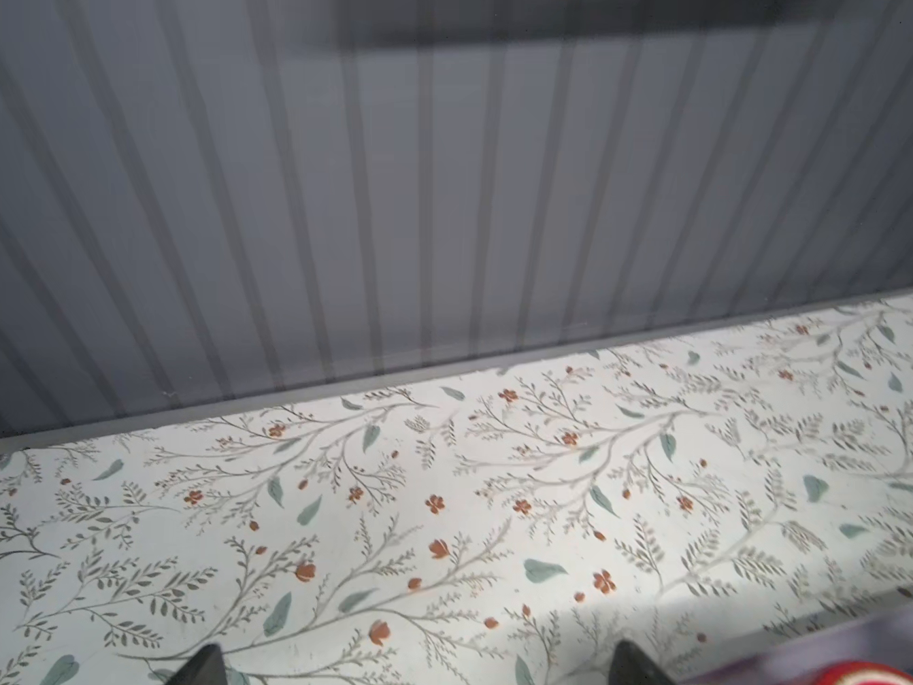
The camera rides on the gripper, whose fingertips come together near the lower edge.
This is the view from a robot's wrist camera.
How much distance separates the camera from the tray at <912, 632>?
The tray at <912, 632> sits about 31.5 cm away.

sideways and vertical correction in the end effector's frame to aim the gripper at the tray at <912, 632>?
It's 34.5 cm right and 18.3 cm down.

